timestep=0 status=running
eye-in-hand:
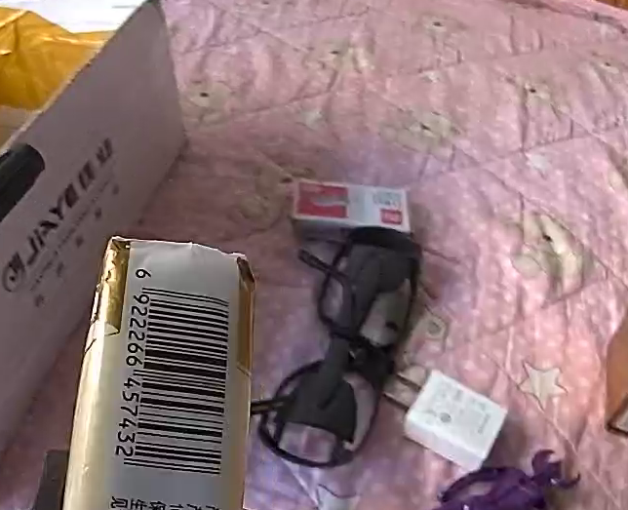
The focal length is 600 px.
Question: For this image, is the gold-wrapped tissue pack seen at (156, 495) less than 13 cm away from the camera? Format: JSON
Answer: {"answer": true}

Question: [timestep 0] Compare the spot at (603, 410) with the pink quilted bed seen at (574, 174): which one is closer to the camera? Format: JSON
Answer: {"answer": "spot at (603, 410)"}

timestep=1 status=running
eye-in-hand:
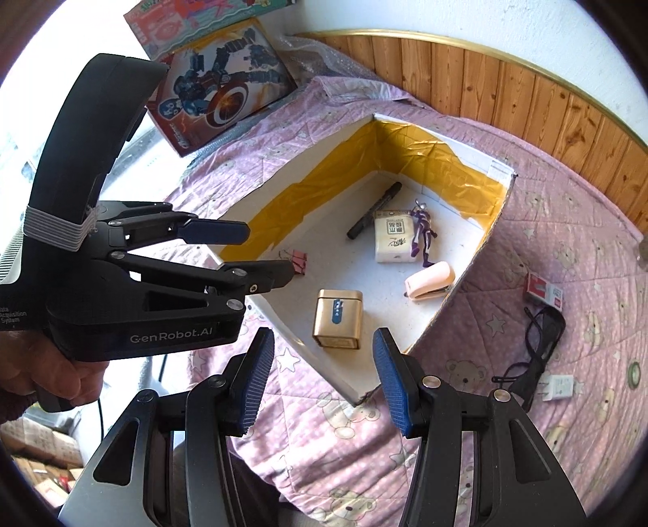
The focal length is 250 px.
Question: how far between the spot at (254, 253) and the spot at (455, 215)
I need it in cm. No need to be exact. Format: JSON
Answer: {"answer_cm": 30}

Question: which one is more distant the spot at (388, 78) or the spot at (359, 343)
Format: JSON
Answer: {"answer": "spot at (388, 78)"}

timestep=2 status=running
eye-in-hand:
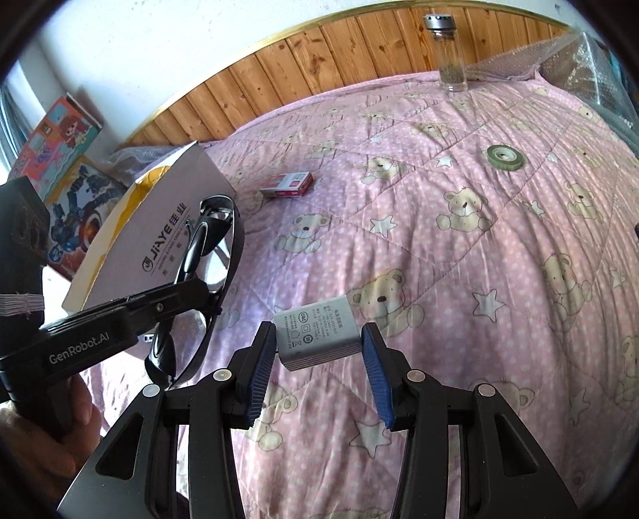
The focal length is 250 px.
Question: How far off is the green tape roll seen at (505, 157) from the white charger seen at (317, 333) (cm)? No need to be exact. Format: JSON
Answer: {"answer_cm": 31}

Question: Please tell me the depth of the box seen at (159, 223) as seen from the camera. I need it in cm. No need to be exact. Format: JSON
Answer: {"answer_cm": 26}

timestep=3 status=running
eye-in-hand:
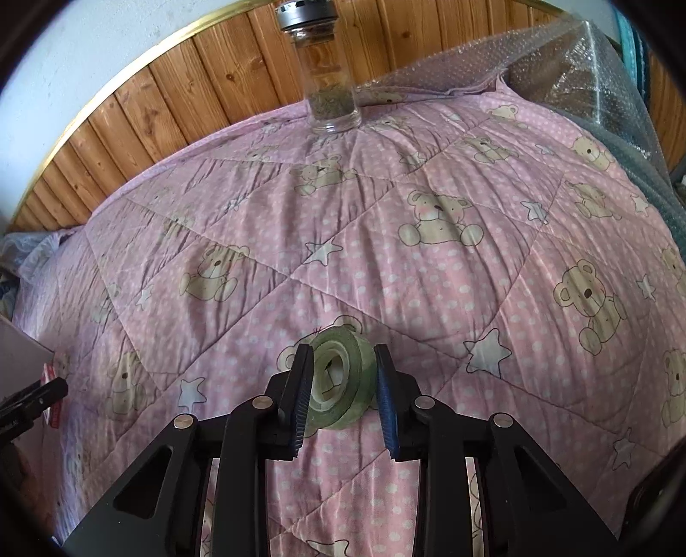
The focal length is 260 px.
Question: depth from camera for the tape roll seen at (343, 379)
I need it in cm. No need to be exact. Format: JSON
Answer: {"answer_cm": 10}

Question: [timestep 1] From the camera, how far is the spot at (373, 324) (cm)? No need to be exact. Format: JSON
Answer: {"answer_cm": 28}

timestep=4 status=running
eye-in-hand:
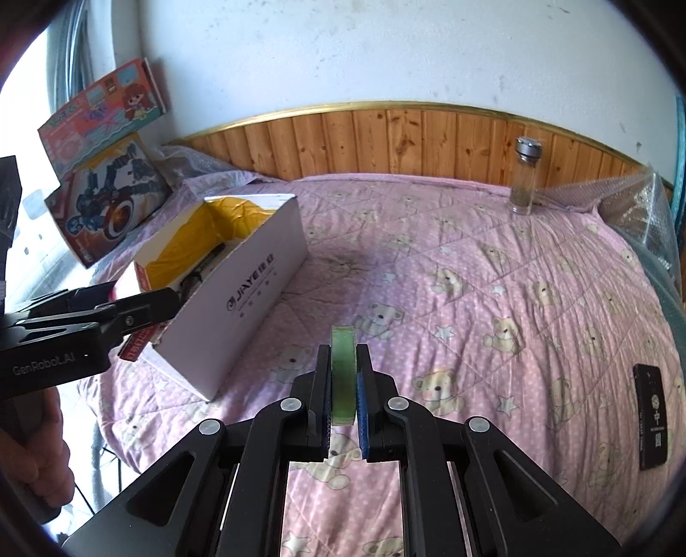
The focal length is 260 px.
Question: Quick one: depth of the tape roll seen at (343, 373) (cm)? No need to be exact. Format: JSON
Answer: {"answer_cm": 10}

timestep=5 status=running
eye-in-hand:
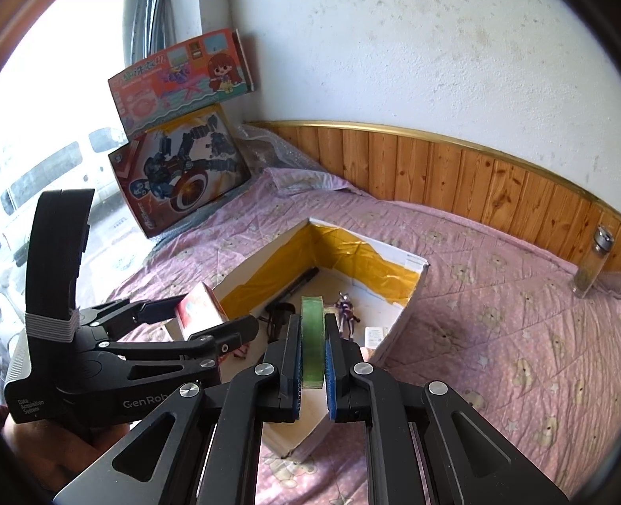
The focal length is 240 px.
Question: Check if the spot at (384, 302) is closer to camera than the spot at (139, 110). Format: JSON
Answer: {"answer": true}

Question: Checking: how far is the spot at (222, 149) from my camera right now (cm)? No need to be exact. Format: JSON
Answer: {"answer_cm": 78}

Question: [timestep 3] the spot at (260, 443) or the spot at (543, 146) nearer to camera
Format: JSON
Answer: {"answer": "spot at (260, 443)"}

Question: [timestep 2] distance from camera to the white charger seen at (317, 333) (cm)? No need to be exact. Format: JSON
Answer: {"answer_cm": 12}

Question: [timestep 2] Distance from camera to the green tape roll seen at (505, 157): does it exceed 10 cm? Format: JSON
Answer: {"answer": true}

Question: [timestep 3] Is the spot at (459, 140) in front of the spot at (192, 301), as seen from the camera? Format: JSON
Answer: {"answer": false}

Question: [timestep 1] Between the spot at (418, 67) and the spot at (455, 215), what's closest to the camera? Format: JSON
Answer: {"answer": "spot at (455, 215)"}

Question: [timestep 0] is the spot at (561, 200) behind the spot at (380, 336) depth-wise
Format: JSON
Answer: {"answer": true}

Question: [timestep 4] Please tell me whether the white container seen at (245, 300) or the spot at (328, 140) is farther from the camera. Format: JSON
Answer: {"answer": "spot at (328, 140)"}

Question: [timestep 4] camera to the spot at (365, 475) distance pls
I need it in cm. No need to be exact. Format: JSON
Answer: {"answer_cm": 20}

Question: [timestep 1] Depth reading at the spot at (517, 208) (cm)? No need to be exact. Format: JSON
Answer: {"answer_cm": 33}

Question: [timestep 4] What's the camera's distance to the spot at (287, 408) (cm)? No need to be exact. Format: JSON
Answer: {"answer_cm": 7}

